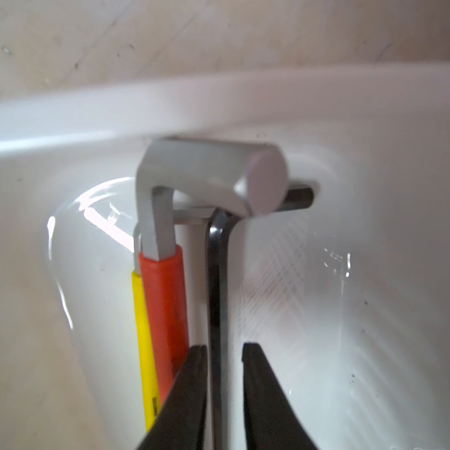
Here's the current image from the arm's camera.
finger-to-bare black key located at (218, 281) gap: 0.03 m
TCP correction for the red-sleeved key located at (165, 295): 0.02 m to the left, then 0.03 m up
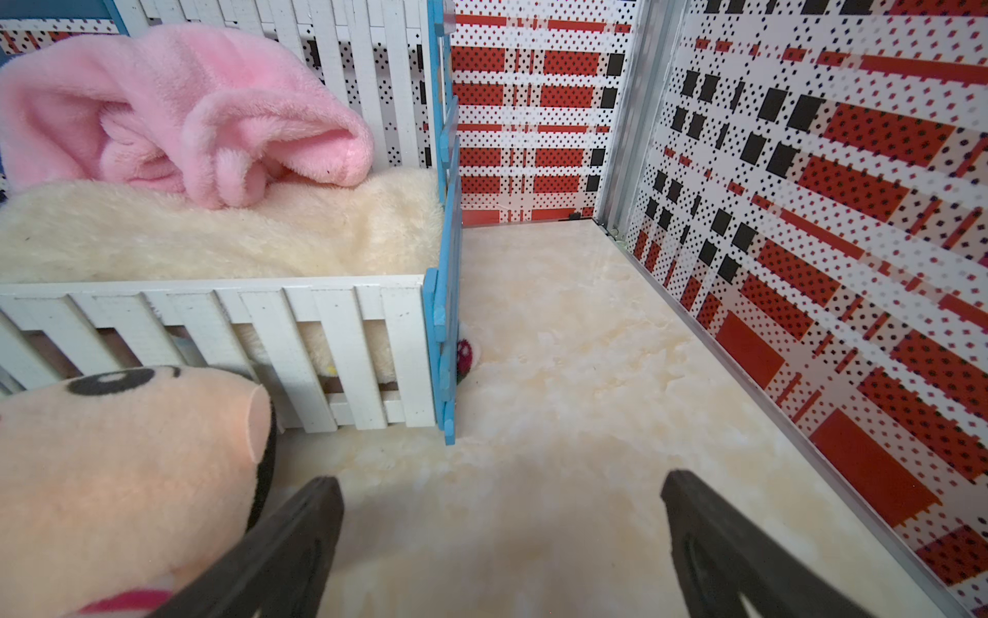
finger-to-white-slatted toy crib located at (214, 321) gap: 0.16 m
